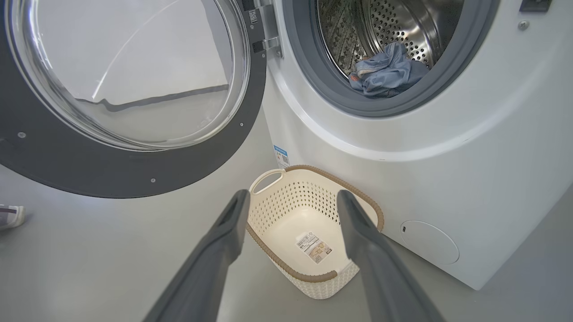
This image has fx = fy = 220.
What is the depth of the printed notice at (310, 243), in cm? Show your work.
Real size ≈ 7.3 cm
Endpoints: (302, 236), (325, 257)
Size in the image = sqrt((325 - 302)^2 + (257 - 236)^2) = 31 px
Distance from the camera = focal length * real size / size in the image = 220 * 7.3 / 31 = 51.8 cm
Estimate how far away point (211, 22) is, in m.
0.39
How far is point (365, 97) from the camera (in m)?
0.41
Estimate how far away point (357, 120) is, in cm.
40.5
